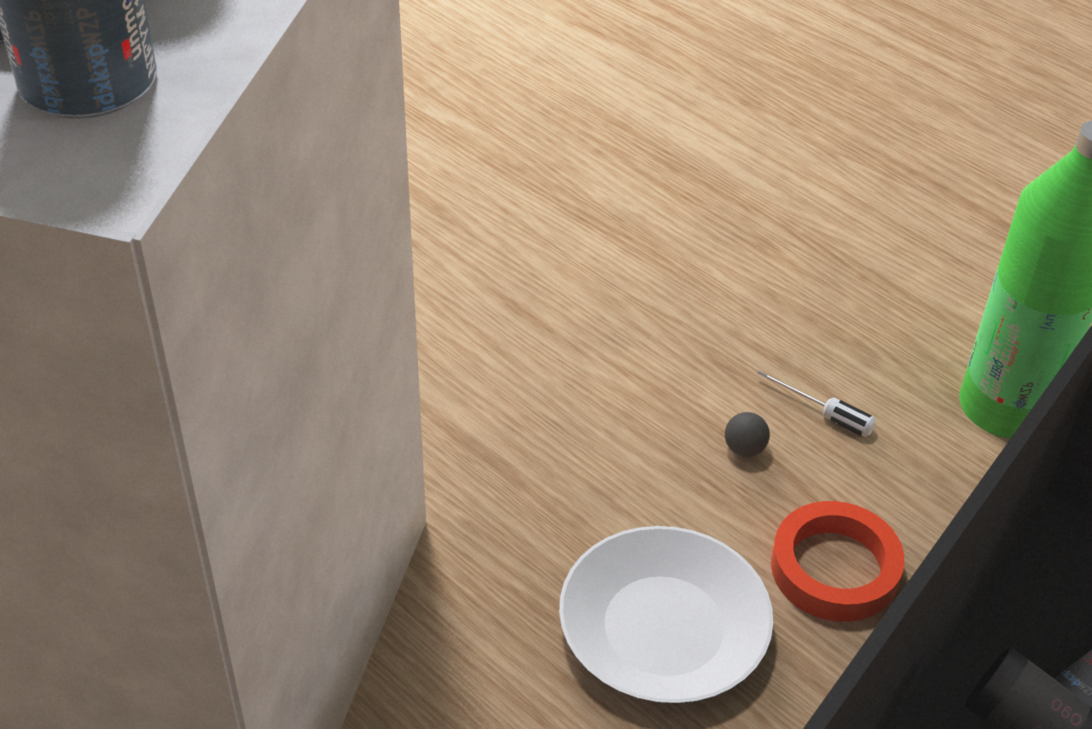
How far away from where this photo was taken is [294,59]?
31.84 inches

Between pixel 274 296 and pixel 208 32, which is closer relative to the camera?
pixel 208 32

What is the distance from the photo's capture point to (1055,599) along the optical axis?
4.199ft

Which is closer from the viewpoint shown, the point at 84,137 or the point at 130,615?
the point at 84,137

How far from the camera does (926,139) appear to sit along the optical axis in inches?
67.60

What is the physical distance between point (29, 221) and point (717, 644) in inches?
28.57

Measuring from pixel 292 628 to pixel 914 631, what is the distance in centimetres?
42.4

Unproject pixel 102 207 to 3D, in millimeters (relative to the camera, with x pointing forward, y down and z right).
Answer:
(689, -69, -196)

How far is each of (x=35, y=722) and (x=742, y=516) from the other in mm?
604

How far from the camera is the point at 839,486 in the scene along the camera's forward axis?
4.473 ft

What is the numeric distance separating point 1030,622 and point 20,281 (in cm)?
87.6

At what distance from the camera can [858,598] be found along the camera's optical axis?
49.22 inches

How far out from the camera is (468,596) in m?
1.27

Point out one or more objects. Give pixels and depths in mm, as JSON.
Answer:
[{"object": "plate", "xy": [665, 614], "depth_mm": 1260}, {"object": "ball", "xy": [746, 434], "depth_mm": 1358}]

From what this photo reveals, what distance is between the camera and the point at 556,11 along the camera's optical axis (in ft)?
6.16

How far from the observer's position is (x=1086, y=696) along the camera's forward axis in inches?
46.38

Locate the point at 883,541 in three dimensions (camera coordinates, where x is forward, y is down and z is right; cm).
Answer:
(129.1, 14.7, 28.0)

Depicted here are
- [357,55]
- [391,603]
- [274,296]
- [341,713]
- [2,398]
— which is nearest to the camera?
[2,398]
